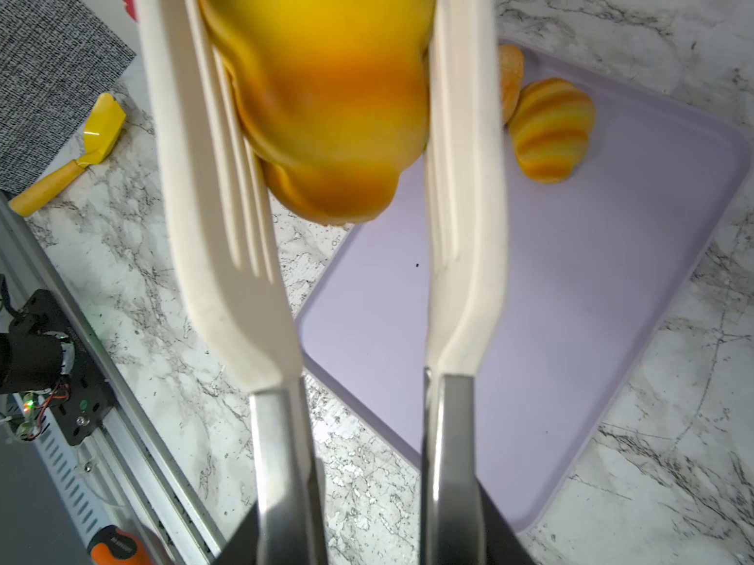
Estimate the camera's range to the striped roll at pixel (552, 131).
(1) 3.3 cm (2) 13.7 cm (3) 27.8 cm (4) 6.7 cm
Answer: (3) 27.8 cm
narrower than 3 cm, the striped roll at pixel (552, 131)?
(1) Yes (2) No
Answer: (2) No
